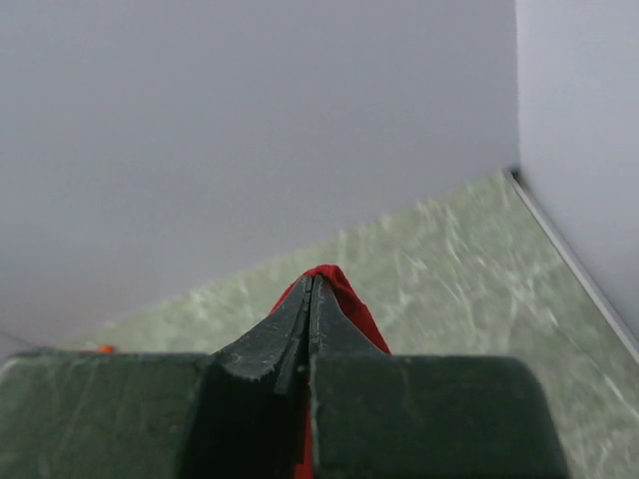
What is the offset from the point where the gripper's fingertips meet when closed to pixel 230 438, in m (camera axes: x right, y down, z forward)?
(-0.005, 0.004, -0.106)

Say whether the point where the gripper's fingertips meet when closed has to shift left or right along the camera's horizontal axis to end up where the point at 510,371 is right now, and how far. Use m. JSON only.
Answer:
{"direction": "right", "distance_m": 0.021}

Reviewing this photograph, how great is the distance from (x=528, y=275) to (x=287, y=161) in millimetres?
429

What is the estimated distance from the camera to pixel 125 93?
0.537 metres

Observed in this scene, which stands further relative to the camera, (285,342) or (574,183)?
(574,183)

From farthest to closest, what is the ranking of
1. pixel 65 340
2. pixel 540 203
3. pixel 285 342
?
pixel 65 340 > pixel 540 203 > pixel 285 342

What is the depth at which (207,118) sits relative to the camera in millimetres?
581

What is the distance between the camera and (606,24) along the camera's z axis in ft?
1.201

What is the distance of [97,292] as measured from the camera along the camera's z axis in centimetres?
85.2

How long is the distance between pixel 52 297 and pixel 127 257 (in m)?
0.224

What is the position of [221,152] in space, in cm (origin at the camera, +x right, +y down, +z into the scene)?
(-17.0, -13.7, 62.9)

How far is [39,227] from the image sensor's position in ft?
2.271

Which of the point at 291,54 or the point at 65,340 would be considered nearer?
the point at 291,54

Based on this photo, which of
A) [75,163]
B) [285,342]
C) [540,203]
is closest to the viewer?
[285,342]

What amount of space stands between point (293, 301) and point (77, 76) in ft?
1.835

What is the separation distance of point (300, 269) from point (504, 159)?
1.451ft

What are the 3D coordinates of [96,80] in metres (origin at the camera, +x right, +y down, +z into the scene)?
(-0.308, -0.210, 0.518)

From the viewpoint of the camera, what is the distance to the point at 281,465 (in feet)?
0.239

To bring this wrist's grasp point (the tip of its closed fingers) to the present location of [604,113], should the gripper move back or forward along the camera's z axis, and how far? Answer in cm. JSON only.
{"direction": "forward", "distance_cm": 26.9}

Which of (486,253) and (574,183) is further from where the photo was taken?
(486,253)

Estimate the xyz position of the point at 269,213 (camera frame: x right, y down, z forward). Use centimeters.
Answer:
(-11.0, -4.6, 74.3)

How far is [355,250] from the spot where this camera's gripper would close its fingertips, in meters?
0.621

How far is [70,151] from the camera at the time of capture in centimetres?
59.0

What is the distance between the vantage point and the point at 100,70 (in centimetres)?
51.0

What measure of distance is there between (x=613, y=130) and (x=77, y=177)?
738 mm

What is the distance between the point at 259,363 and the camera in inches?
2.84

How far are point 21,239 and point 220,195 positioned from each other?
0.375 metres
